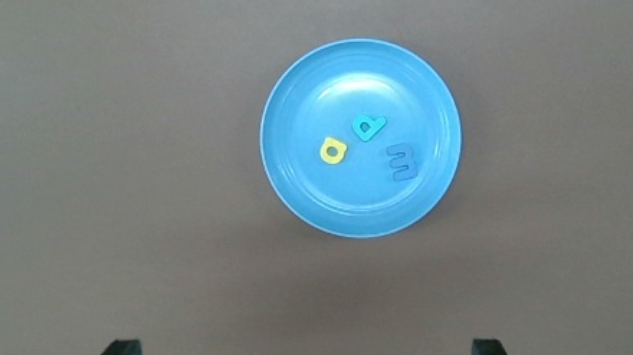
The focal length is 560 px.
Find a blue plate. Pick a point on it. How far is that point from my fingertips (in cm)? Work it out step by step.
Where the fingertips would meet: pixel (308, 352), depth ≈ 16.4 cm
Blue plate: pixel (366, 95), depth ≈ 56.3 cm
Forward = object depth - fingertip depth = 56.3 - 16.4 = 39.9 cm
Right of the fingertips ≈ 3.3 cm
Down from the fingertips ≈ -10.9 cm
Distance = √(forward² + right² + down²) = √(39.9² + 3.3² + (-10.9)²) = 41.5 cm
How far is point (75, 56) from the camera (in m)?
0.573
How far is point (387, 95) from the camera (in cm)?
56.2
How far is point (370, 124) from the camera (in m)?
0.563
